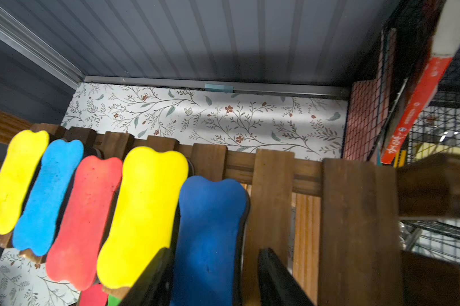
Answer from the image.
> Fingertips to the yellow eraser near (x=1, y=207), what's the distance?
Options: 16.1 cm | 6.9 cm | 10.5 cm
16.1 cm
